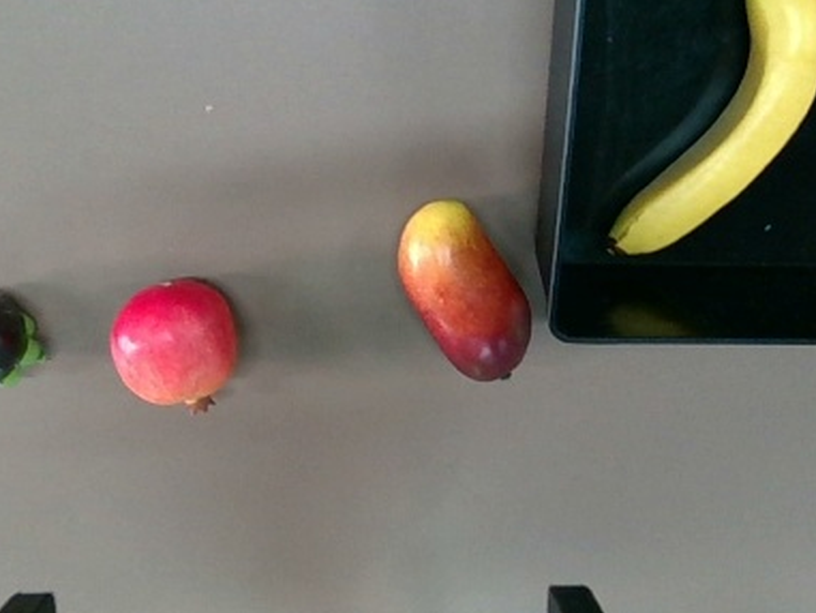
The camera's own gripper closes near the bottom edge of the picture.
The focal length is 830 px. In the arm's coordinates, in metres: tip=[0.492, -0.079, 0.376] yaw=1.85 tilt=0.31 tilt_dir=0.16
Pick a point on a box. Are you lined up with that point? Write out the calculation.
Box: at (566, 93)
Where the gripper would land: (362, 159)
Error right in the picture ≈ 0.105 m
Error up in the picture ≈ 0.052 m
Picture right, in the arm's axes = (cos(yaw), sin(yaw)) = (cos(1.85), sin(1.85)) = (-0.276, 0.961)
Picture up, in the arm's axes = (-sin(yaw), cos(yaw)) = (-0.961, -0.276)
Move = error right · picture right + error up · picture up = 0.105 · (-0.276, 0.961) + 0.052 · (-0.961, -0.276) = (-0.079, 0.087) m
Goal = tip + move = (0.492, -0.079) + (-0.079, 0.087) = (0.413, 0.008) m
Length of the move = √((-0.079)² + 0.087²) = 0.118 m
Lined up (within 0.02 m)? 0.118 ≥ 0.02, so no
